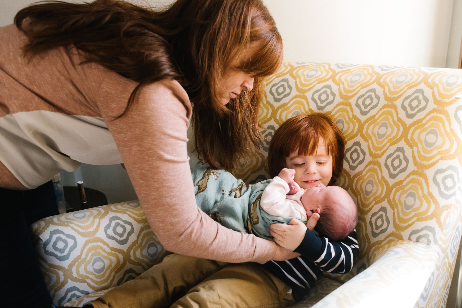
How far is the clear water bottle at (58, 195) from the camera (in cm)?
126.0
